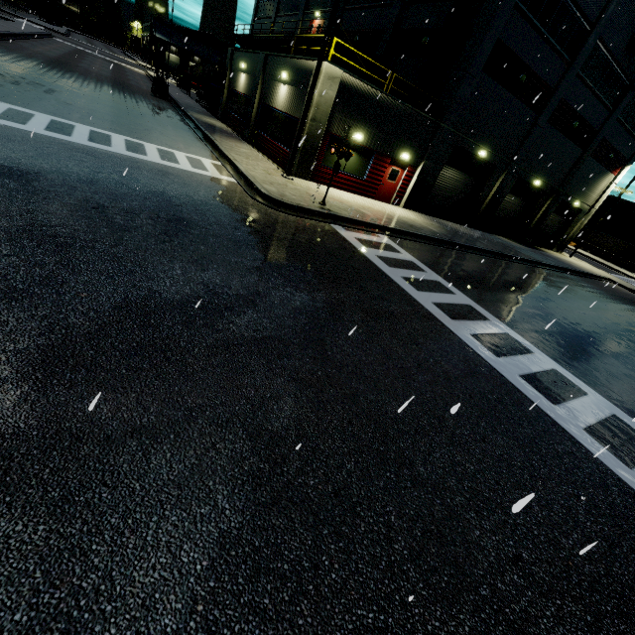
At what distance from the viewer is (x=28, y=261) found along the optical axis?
4512 millimetres

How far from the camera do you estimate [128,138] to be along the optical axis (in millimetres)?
12148

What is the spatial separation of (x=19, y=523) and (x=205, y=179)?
11.1 metres

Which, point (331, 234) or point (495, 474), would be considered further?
point (331, 234)

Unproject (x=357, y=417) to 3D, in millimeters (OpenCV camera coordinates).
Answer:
(534, 1326, 4223)

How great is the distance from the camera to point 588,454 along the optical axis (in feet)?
17.6

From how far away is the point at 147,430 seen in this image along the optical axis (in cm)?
311

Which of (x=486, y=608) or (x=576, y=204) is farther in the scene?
(x=576, y=204)

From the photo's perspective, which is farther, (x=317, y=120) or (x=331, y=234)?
(x=317, y=120)

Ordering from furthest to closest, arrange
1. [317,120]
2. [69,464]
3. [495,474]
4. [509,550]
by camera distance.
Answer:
1. [317,120]
2. [495,474]
3. [509,550]
4. [69,464]

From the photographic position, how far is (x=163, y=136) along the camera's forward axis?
14625mm

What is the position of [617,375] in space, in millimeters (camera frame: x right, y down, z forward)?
(8626, 1668, 9125)

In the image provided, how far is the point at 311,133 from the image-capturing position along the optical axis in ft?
50.0

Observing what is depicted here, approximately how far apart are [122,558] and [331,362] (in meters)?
3.34

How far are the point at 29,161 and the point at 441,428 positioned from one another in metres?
10.3

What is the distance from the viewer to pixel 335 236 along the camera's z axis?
10875 mm

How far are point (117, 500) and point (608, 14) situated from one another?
31149 millimetres

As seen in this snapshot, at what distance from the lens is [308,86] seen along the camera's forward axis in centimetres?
1531

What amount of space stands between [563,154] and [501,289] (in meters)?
20.2

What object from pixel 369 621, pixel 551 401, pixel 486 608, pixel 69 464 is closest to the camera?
pixel 369 621

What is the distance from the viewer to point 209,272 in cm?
600

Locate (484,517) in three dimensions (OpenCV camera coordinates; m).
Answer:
(1.90, 2.28, 3.62)

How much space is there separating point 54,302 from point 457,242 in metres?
17.1
